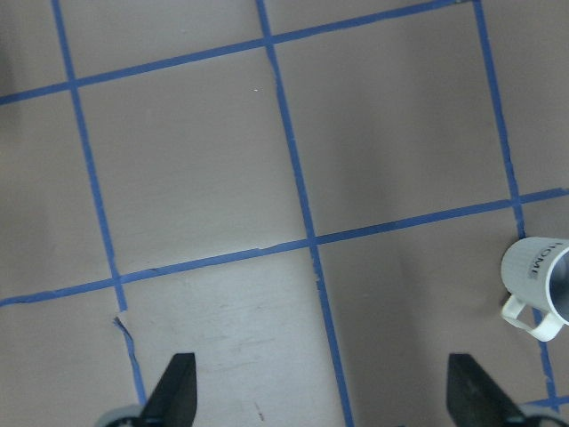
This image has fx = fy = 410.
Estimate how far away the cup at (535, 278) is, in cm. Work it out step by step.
Physical size ≈ 10.6 cm
Edge pixels: (535, 237), (535, 336)
Apparent size = 336 − 237 = 99 px
Distance = focal length × physical size ÷ apparent size = 410 × 10.6 ÷ 99 = 43.9 cm
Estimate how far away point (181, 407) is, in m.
0.127
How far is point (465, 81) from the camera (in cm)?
47.5
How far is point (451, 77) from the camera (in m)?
0.475
